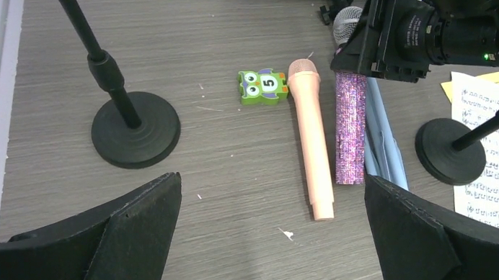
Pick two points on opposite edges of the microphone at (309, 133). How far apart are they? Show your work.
True size ≈ 22.8 cm
Edges: (301, 59), (319, 220)
Apparent size = √((319 - 301)² + (220 - 59)²) = 162 px
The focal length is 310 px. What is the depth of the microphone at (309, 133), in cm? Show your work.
Distance = focal length × true size / apparent size = 310 × 22.8 / 162 = 43.6 cm
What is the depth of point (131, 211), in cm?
9.8
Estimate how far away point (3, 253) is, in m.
0.053
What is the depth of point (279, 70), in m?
0.495
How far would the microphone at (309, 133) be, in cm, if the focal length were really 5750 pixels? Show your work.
Distance = focal length × true size / apparent size = 5750 × 22.8 / 162 = 809.3 cm
